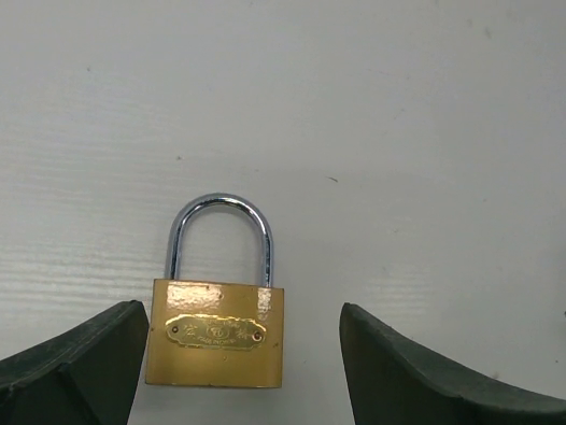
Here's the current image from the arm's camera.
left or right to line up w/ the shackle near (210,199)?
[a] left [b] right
[a] left
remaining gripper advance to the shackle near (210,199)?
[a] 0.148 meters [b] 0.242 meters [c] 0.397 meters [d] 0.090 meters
[d] 0.090 meters
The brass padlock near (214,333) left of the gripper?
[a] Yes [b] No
[a] Yes
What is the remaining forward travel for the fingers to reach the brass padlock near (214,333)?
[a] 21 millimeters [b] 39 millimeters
[a] 21 millimeters
